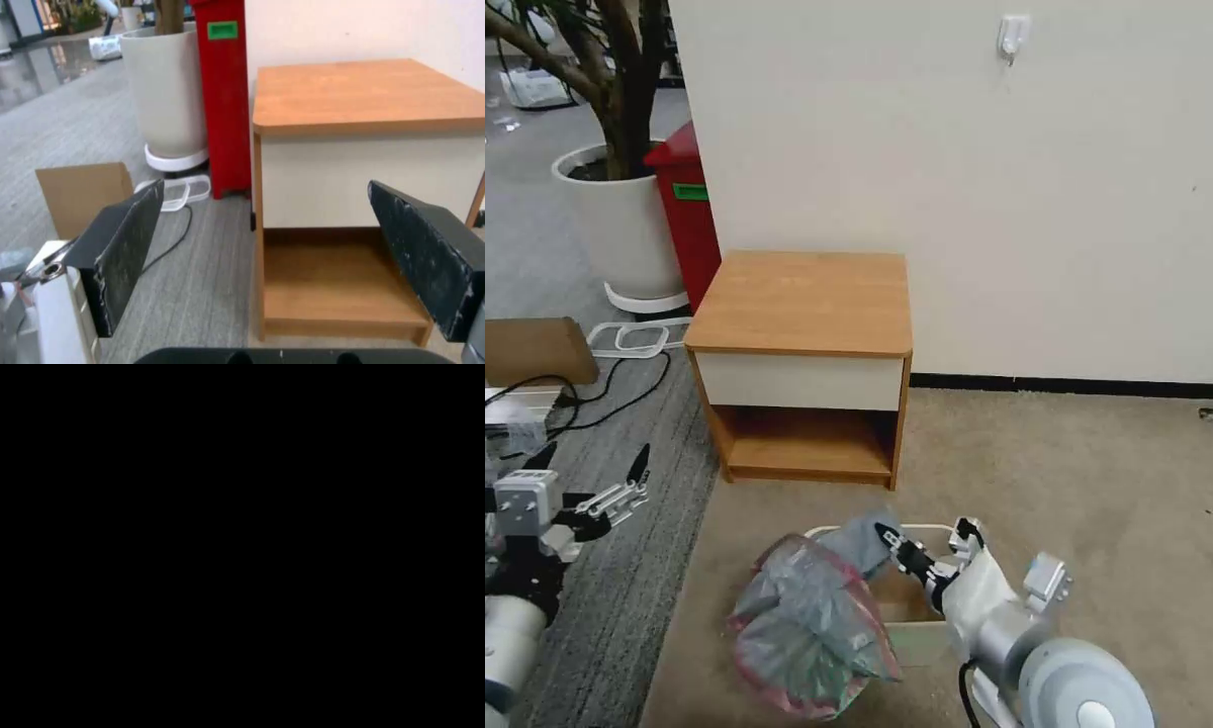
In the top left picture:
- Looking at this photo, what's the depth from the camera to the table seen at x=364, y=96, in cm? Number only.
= 45
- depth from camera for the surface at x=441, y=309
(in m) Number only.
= 0.08
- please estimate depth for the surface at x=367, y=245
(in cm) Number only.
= 72
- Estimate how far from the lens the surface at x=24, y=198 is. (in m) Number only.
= 1.16
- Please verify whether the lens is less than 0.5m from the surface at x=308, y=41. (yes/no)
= no
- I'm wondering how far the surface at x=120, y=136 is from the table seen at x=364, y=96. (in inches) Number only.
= 60
